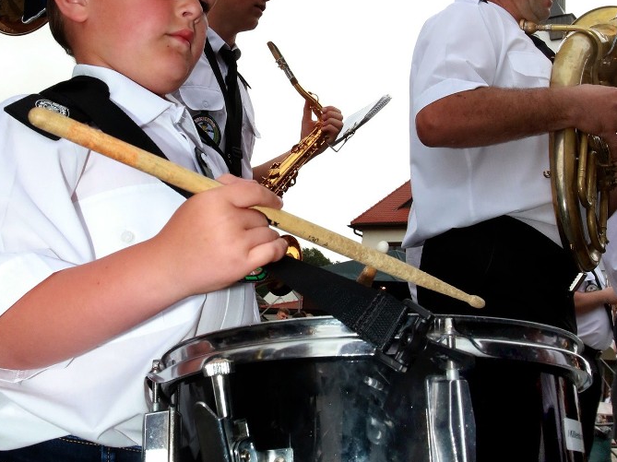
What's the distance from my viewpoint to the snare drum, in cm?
111.9 centimetres
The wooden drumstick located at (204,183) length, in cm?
37.9 centimetres
